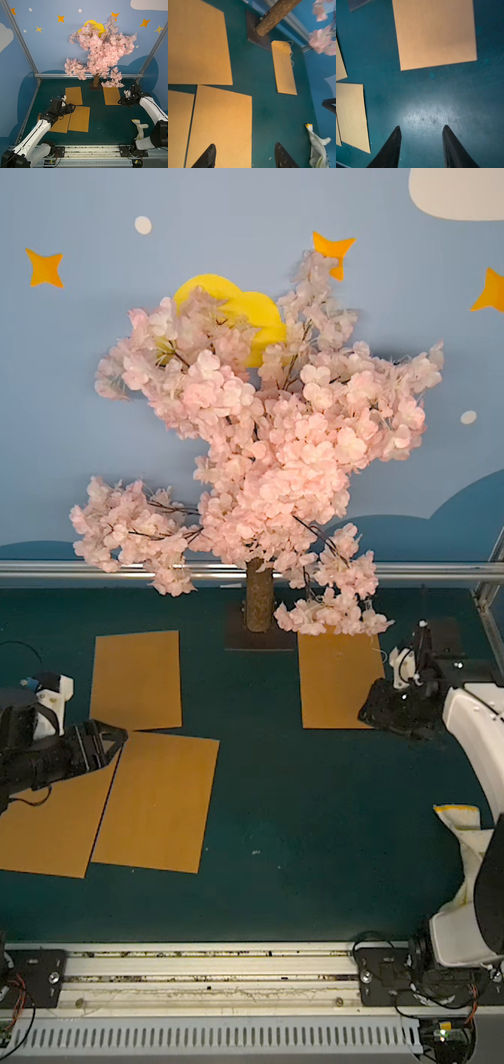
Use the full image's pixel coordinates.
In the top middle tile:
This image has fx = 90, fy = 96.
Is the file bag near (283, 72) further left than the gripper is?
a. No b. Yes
a
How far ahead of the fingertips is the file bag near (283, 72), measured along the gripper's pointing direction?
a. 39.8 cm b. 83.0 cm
a
